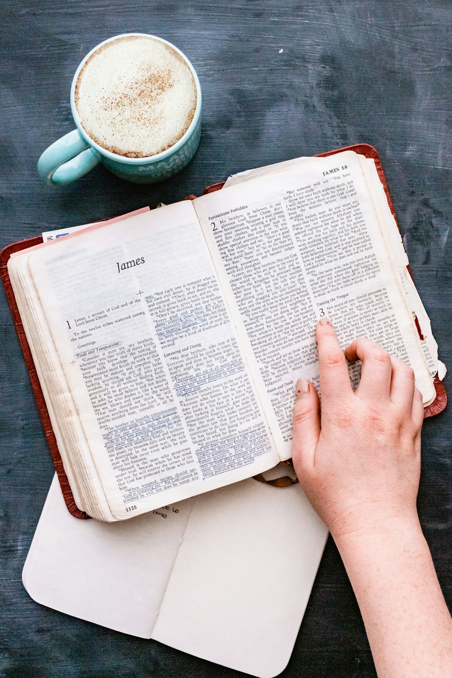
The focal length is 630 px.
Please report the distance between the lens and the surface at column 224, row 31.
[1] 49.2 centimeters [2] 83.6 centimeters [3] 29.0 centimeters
[1] 49.2 centimeters
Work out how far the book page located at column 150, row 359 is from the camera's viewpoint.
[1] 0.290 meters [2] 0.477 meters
[2] 0.477 meters
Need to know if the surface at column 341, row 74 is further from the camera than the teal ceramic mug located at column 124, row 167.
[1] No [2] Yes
[2] Yes
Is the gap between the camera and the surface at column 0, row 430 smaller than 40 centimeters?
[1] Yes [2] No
[2] No
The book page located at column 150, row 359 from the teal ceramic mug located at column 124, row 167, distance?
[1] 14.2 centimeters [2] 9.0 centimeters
[1] 14.2 centimeters
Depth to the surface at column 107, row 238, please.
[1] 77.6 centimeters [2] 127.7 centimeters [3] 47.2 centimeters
[3] 47.2 centimeters
